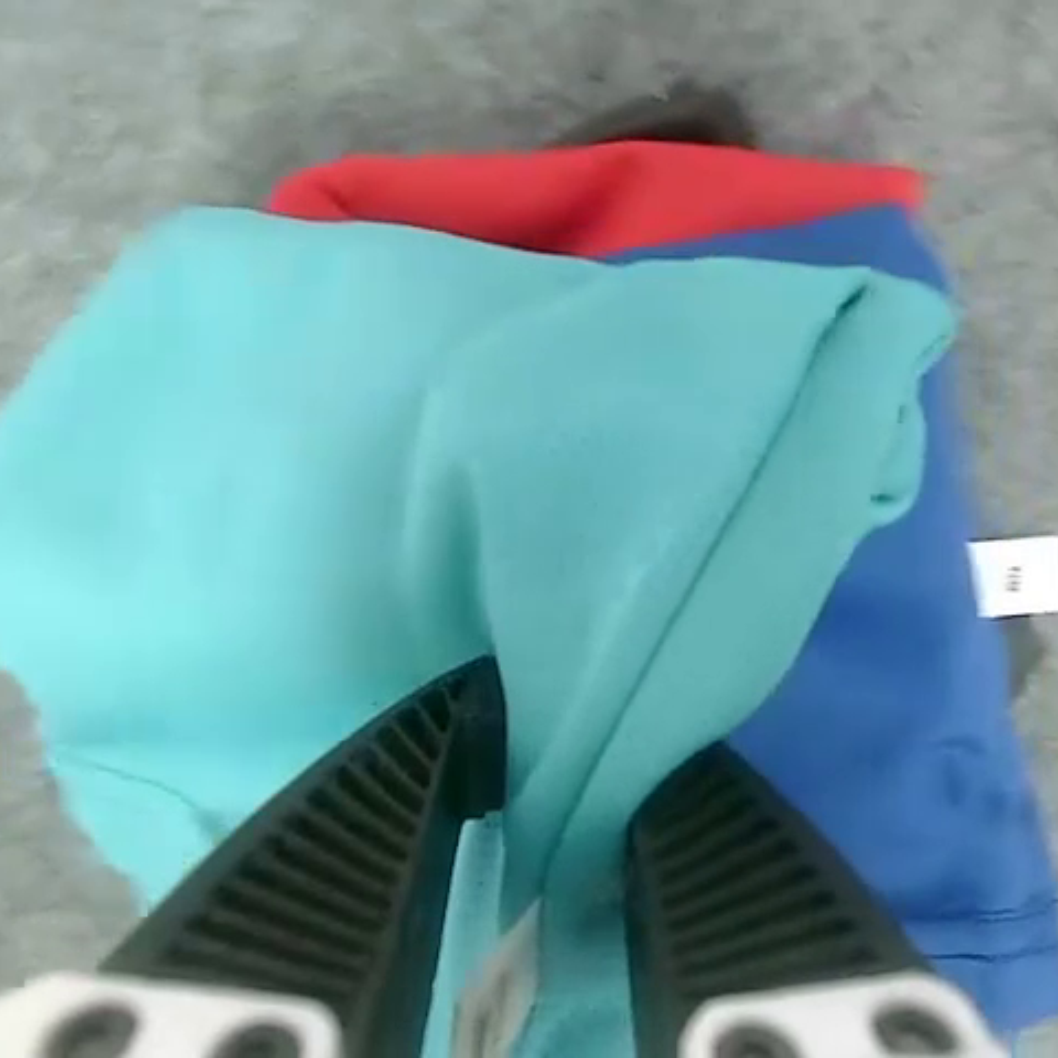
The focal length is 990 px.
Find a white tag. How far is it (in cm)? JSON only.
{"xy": [1019, 574], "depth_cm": 23.8}
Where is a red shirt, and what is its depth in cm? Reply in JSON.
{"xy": [611, 186], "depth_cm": 21.1}
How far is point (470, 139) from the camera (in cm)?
25.1
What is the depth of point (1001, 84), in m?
0.245
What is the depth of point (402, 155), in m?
0.252
